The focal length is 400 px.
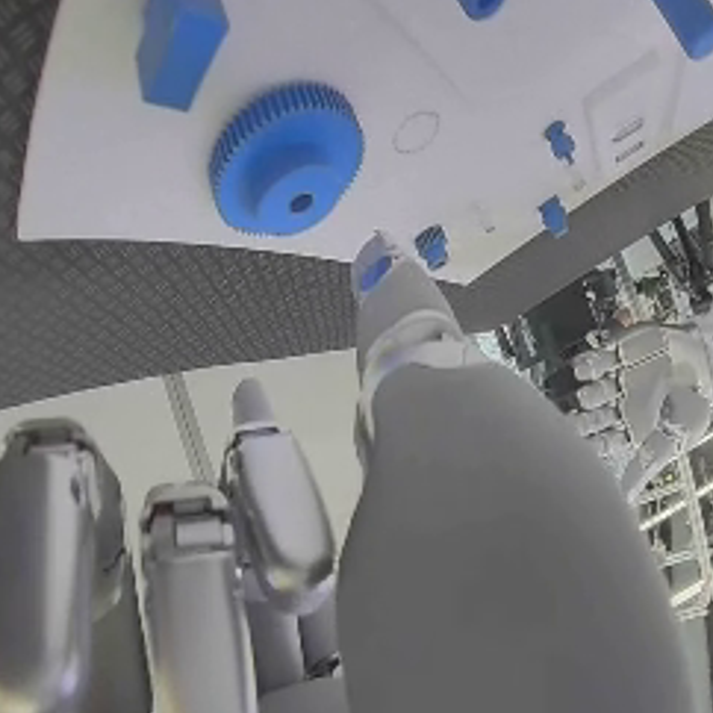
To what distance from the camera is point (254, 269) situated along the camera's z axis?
22.7cm

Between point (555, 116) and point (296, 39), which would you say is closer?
point (296, 39)

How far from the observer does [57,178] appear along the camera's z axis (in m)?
0.110

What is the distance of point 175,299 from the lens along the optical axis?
0.211 meters

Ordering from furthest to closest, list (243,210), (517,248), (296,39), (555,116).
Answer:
(517,248)
(555,116)
(243,210)
(296,39)

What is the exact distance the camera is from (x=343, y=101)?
0.458ft

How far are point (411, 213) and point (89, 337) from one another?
196 millimetres

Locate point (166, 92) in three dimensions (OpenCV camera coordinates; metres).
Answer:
(-0.043, -0.050, 0.080)

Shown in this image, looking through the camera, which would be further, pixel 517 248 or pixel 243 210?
pixel 517 248

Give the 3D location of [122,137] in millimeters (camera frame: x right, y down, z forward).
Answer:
(-76, -60, 113)

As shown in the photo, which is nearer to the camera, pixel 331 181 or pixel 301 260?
pixel 331 181

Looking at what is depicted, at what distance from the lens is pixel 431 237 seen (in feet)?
0.872

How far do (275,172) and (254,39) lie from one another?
37 mm

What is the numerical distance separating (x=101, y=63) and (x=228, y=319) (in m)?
0.179

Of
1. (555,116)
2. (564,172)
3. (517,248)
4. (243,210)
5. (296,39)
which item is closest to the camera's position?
(296,39)

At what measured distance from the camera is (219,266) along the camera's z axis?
0.683ft

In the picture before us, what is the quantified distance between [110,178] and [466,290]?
1.260 ft

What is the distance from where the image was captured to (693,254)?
666 mm

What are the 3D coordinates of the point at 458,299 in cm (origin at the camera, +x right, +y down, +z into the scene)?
(11.8, -5.5, 45.8)

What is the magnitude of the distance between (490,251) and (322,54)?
279 millimetres

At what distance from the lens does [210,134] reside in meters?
0.131

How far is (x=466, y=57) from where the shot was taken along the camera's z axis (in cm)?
14.1

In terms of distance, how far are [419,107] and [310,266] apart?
0.385 ft
